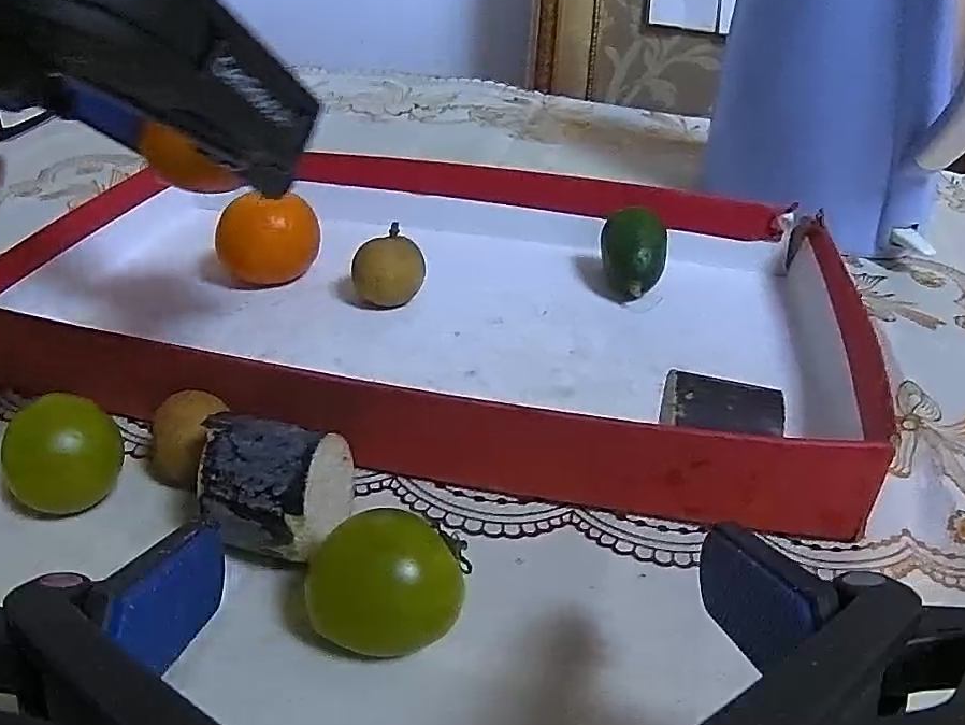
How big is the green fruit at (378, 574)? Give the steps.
Real span ~ 3.3 cm
Opposite edges: (358, 513), (405, 654)
Span in pixels = sqrt((405 - 358)**2 + (654 - 513)**2) = 149 px
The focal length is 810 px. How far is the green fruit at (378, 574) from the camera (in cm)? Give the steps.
Distance = focal length * real span / span in pixels = 810 * 3.3 / 149 = 17.9 cm
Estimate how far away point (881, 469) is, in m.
0.199
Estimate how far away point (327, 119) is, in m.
0.589
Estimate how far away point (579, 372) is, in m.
0.291
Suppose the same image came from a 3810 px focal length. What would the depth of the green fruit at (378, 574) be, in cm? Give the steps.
Distance = focal length * real span / span in pixels = 3810 * 3.3 / 149 = 84.4 cm
